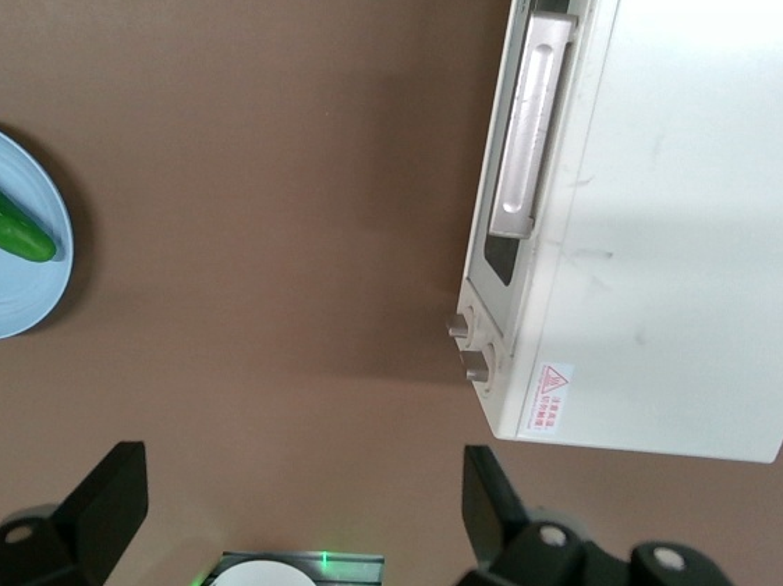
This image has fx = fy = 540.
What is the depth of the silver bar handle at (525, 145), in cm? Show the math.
True size ≈ 13.2 cm
Endpoints: (506, 236), (554, 13)
Apparent size = √((554 − 506)² + (236 − 13)²) = 228 px
Distance = focal length × true size ÷ apparent size = 540 × 13.2 ÷ 228 = 31.3 cm
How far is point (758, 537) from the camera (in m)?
0.662
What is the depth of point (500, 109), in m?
0.457
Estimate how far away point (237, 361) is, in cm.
57.2
